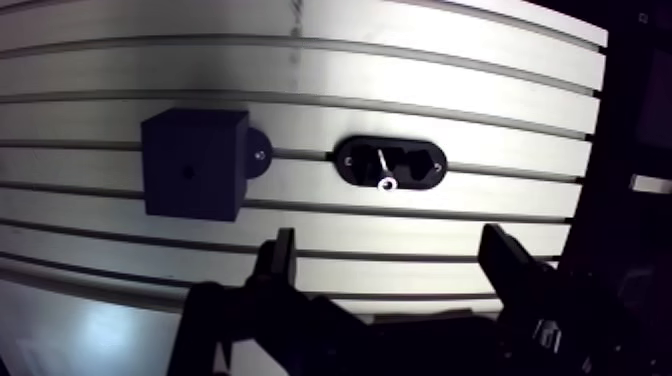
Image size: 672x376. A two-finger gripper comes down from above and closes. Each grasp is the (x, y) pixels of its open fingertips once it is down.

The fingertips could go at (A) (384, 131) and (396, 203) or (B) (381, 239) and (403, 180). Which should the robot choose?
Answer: A

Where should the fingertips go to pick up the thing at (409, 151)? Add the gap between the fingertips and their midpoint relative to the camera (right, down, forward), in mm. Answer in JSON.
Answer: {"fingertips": [[386, 200], [404, 135]], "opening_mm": 59, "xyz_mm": [63, -20, 324]}

